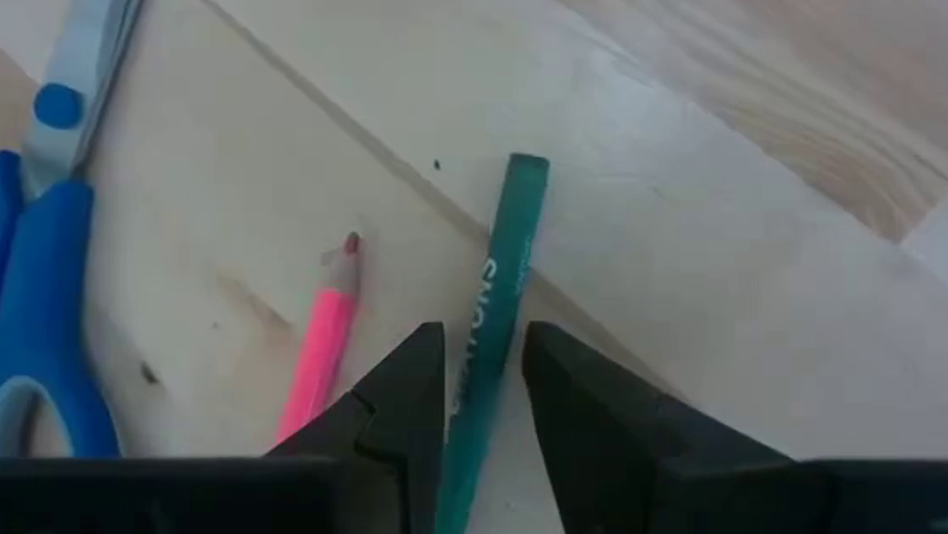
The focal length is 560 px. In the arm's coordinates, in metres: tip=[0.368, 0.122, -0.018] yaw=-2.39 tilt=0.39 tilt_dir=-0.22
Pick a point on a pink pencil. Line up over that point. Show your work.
Pink pencil: pixel (323, 340)
Going straight down, the gripper lands at: (490, 345)
Gap right in the image ≈ -0.033 m
Gap up in the image ≈ 0.000 m
Image right, in the arm's axes = (cos(yaw), sin(yaw)) = (cos(-2.39), sin(-2.39)) = (-0.731, -0.683)
Image up, in the arm's axes = (-sin(yaw), cos(yaw)) = (0.683, -0.731)
Move = gap right × image right + gap up × image up = -0.033 × (-0.731, -0.683) + 0.000 × (0.683, -0.731) = (0.024, 0.023) m
Goal = tip + move = (0.368, 0.122) + (0.024, 0.023) = (0.392, 0.145) m
Distance to move = √(0.024² + 0.023²) = 0.033 m
Lined up before the move (within 0.02 m)? 0.033 ≥ 0.02, so no
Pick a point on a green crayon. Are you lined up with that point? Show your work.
Green crayon: pixel (498, 325)
Going straight down, the gripper lands at: (490, 345)
Gap right in the image ≈ 0.002 m
Gap up in the image ≈ 0.005 m
Image right, in the arm's axes = (cos(yaw), sin(yaw)) = (cos(-2.39), sin(-2.39)) = (-0.731, -0.683)
Image up, in the arm's axes = (-sin(yaw), cos(yaw)) = (0.683, -0.731)
Move = gap right × image right + gap up × image up = 0.002 × (-0.731, -0.683) + 0.005 × (0.683, -0.731) = (0.002, -0.005) m
Goal = tip + move = (0.368, 0.122) + (0.002, -0.005) = (0.370, 0.117) m
Distance to move = √(0.002² + (-0.005)²) = 0.005 m
Lined up (within 0.02 m)? 0.005 < 0.02, so yes
